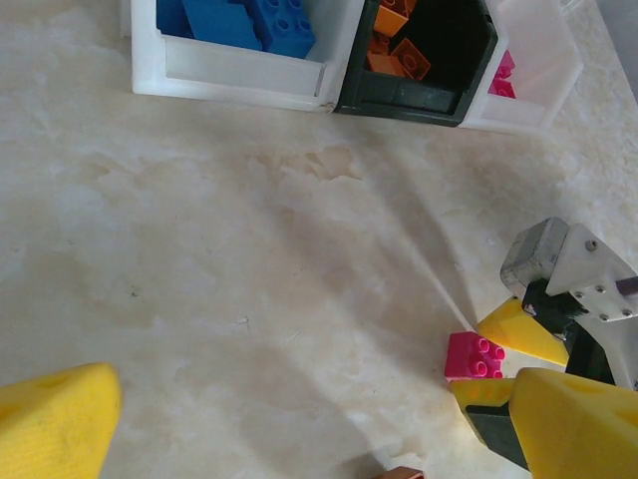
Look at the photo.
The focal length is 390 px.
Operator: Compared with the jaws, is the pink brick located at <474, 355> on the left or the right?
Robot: Right
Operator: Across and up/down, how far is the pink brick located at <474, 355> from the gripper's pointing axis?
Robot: Right 4.2 inches / down 4.3 inches
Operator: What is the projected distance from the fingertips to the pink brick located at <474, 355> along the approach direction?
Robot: Roughly 5.2 inches
